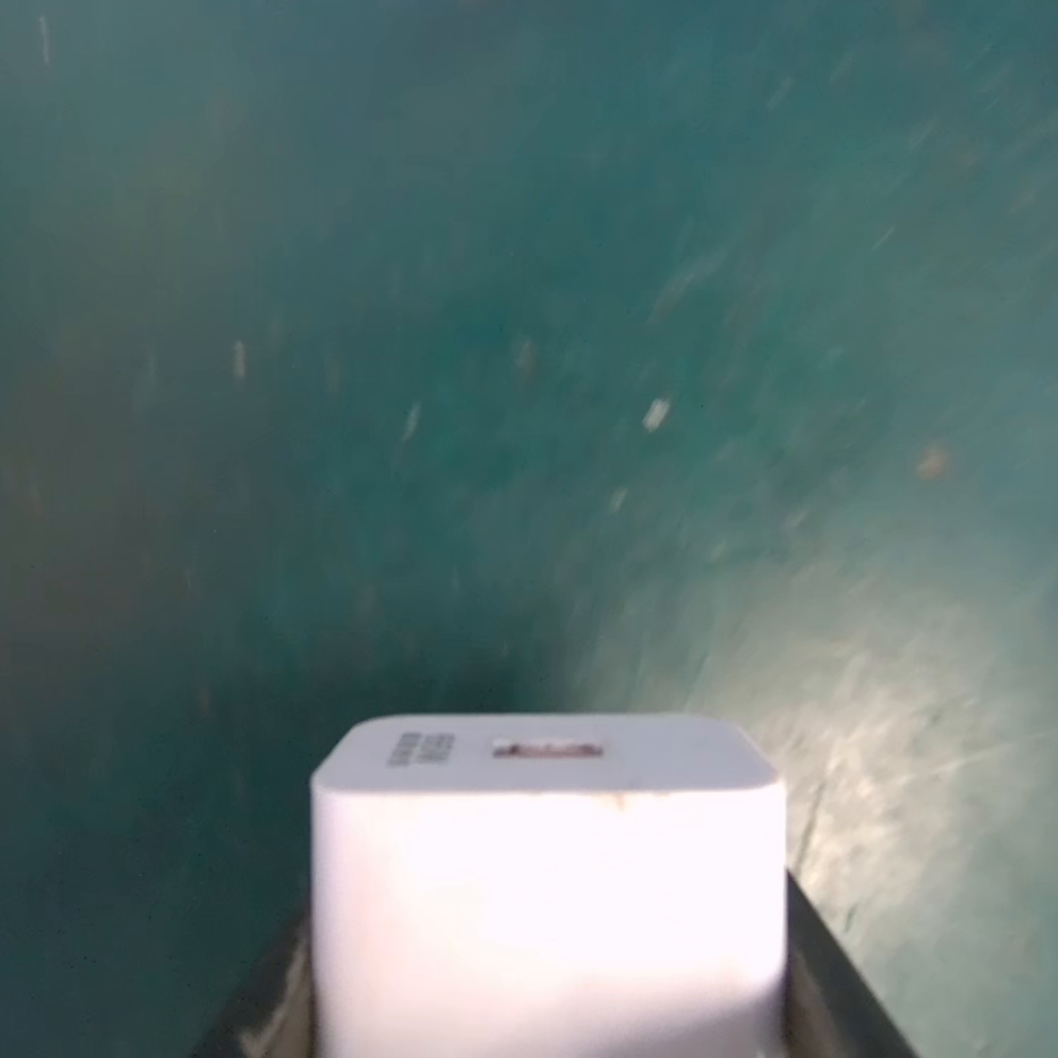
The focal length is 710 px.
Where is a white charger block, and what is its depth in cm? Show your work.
Position in the image: (546, 909)
Opposite edges: (313, 886), (786, 886)
Apparent span = 786 - 313 = 473 px
True span: about 4.6 cm
Depth = focal length * true span / apparent span = 710 * 4.6 / 473 = 6.9 cm
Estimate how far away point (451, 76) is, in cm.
15.2
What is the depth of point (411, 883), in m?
0.069
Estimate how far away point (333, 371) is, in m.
0.138
